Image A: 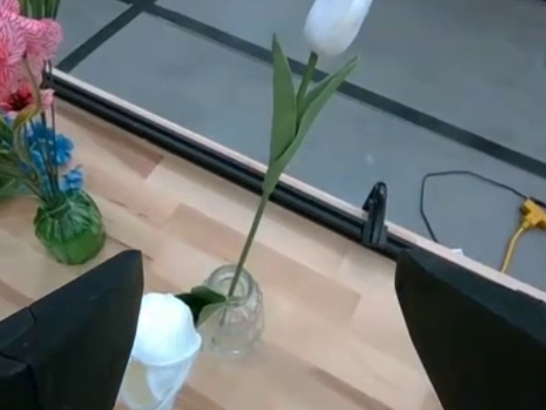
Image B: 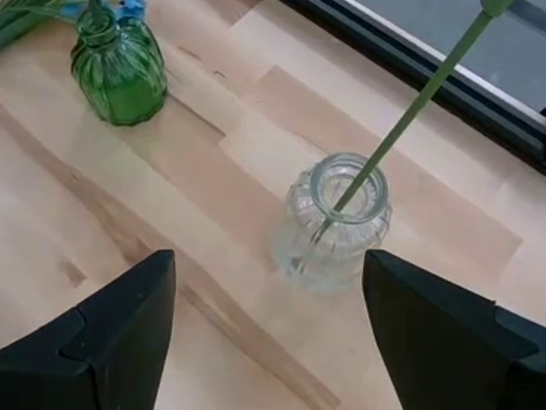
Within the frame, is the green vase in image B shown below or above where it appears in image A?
above
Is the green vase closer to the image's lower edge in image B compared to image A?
no
